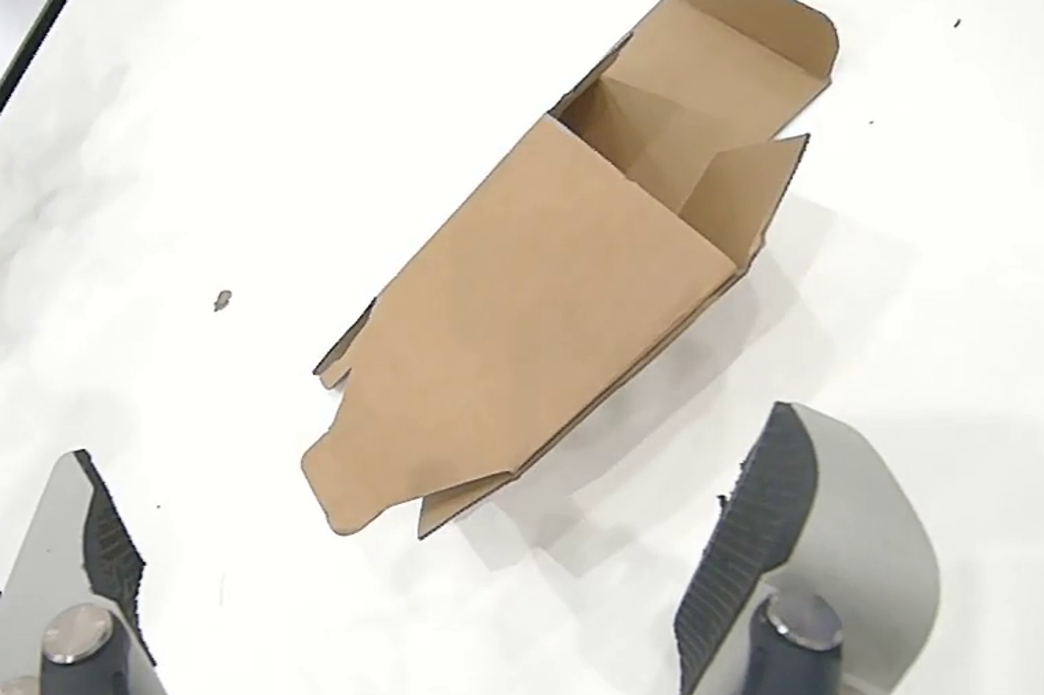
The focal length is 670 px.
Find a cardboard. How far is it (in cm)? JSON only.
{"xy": [640, 197], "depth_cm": 18.5}
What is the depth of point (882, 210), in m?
0.206
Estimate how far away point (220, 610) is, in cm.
31.5
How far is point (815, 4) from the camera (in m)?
0.232
